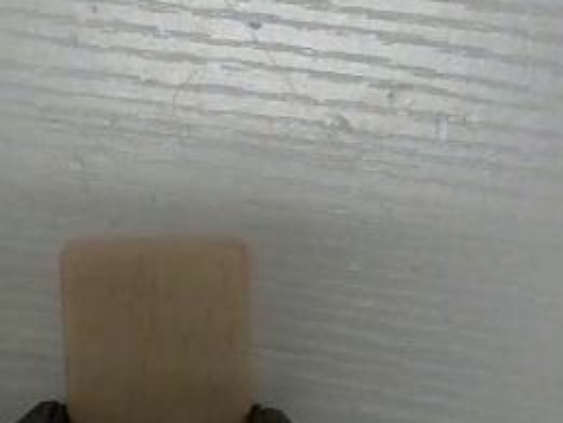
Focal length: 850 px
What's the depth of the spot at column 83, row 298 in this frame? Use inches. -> about 5in
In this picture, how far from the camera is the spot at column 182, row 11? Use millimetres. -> about 146mm
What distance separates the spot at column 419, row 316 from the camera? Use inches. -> about 6in
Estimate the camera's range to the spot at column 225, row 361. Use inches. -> about 5in
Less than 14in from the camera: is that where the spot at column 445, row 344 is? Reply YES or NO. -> YES
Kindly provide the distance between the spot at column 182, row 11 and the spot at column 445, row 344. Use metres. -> about 0.07m
